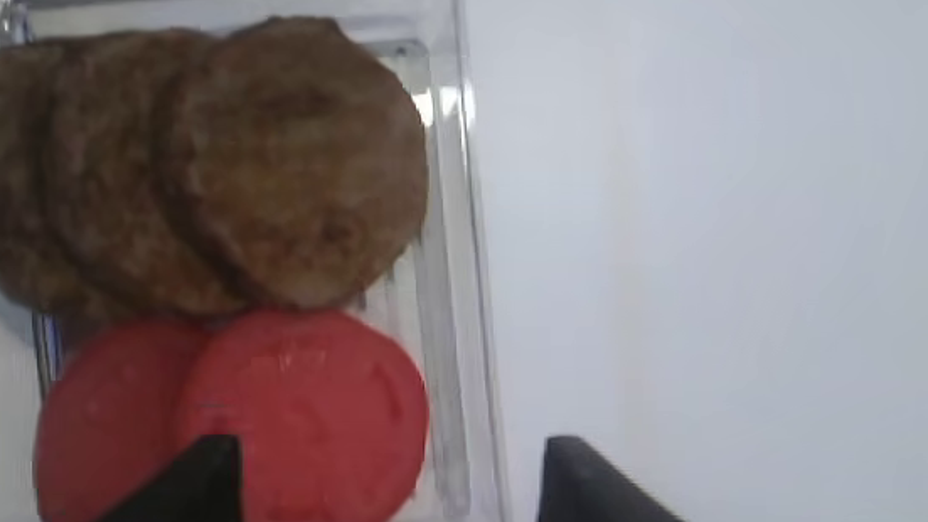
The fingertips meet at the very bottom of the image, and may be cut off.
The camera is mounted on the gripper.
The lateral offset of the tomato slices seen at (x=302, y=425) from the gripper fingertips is 0.028 metres to the left.
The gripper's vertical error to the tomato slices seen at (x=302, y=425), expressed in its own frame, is 0.056 metres down.
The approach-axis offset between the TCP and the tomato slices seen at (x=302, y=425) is 0.126 metres.
